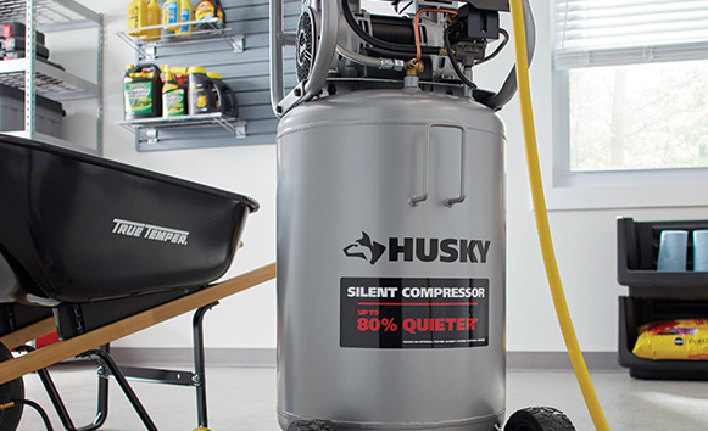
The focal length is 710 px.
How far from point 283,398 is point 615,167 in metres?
2.74

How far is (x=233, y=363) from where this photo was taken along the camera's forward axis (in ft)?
12.7

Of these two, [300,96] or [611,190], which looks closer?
[300,96]

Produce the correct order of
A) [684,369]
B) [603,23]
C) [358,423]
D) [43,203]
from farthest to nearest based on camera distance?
[603,23]
[684,369]
[43,203]
[358,423]

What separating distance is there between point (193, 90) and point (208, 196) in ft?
7.18

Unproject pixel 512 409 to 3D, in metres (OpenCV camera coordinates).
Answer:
(0.53, 0.65, 2.33)

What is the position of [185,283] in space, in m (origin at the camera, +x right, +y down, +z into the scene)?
(-0.41, 0.17, 1.77)

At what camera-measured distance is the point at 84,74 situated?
14.1 feet

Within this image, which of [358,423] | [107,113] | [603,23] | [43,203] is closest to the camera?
[358,423]

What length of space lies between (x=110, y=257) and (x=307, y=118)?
599 millimetres

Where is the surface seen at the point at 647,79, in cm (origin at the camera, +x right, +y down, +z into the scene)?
(150, -69, 355)

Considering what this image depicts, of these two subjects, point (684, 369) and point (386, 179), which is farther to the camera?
point (684, 369)

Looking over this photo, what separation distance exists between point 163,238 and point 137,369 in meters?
0.43

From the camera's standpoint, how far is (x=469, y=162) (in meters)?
1.25

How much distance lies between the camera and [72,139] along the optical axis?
14.0 feet

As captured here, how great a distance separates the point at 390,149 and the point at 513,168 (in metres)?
2.47

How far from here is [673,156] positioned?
11.5 feet

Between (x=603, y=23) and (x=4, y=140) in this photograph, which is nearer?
(x=4, y=140)

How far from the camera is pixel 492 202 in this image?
128 centimetres

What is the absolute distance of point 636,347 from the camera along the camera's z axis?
2.99 metres

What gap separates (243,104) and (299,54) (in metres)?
2.64

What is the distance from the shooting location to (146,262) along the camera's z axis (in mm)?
1645

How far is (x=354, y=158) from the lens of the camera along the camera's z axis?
4.01ft
